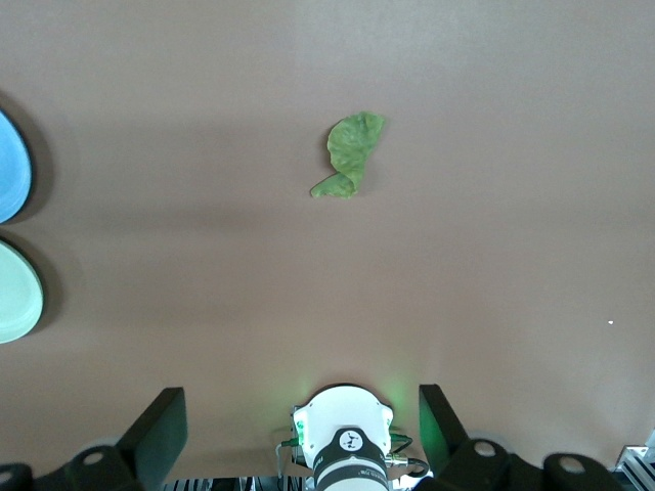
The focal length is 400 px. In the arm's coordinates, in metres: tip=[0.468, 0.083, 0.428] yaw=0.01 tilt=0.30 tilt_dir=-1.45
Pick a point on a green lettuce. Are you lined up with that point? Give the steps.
Green lettuce: pixel (353, 137)
Where the gripper would land: (308, 165)
Error right in the image ≈ 0.063 m
Error up in the image ≈ 0.038 m
Image right, in the arm's axes = (cos(yaw), sin(yaw)) = (cos(0.01), sin(0.01)) = (1.000, 0.010)
Image up, in the arm's axes = (-sin(yaw), cos(yaw)) = (-0.010, 1.000)
Move = error right · image right + error up · image up = 0.063 · (1.000, 0.010) + 0.038 · (-0.010, 1.000) = (0.063, 0.039) m
Goal = tip + move = (0.468, 0.083) + (0.063, 0.039) = (0.531, 0.122) m
Distance to move = √(0.063² + 0.039²) = 0.074 m
Lined up (within 0.02 m)? 0.074 ≥ 0.02, so no
